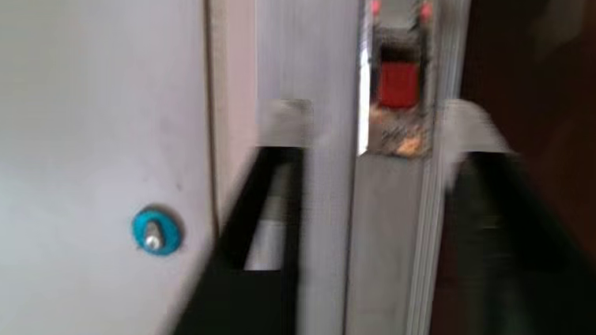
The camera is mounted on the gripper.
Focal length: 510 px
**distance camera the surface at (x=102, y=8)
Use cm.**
42.3 cm

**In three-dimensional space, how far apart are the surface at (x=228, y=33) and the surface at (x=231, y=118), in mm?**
70 mm

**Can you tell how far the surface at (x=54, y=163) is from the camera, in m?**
0.495 m

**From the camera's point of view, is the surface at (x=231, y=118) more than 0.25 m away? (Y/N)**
Y

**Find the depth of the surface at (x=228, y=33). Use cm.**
40.3 cm

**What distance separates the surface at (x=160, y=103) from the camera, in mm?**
443 mm

